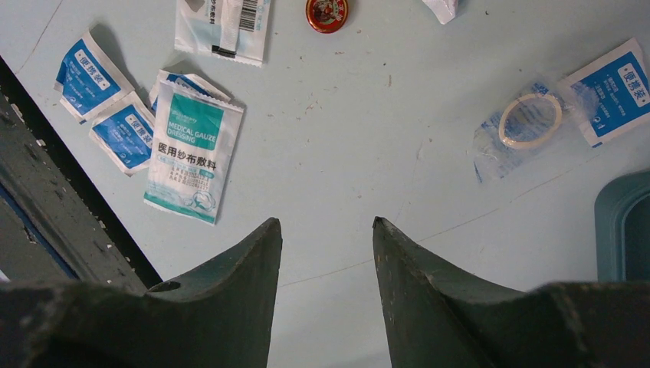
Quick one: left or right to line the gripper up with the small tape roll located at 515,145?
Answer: right
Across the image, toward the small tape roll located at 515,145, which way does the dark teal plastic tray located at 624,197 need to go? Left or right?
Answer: left
